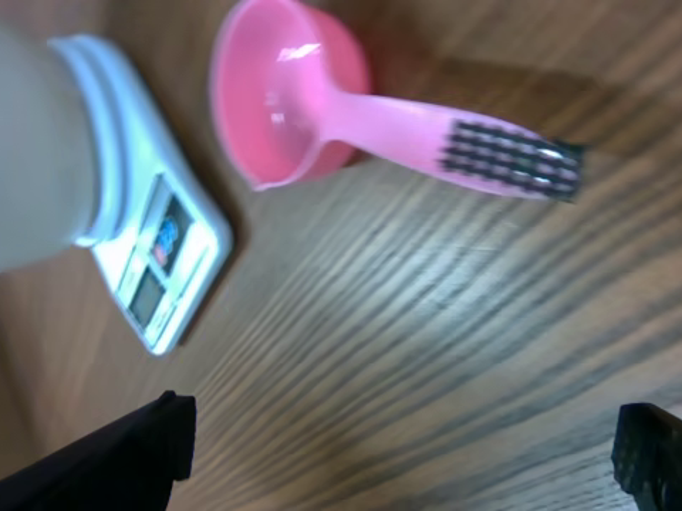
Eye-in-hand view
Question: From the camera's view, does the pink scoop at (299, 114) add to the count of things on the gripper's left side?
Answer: yes

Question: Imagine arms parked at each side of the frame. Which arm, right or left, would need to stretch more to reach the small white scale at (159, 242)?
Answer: right

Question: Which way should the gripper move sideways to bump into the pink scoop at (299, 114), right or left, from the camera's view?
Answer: left

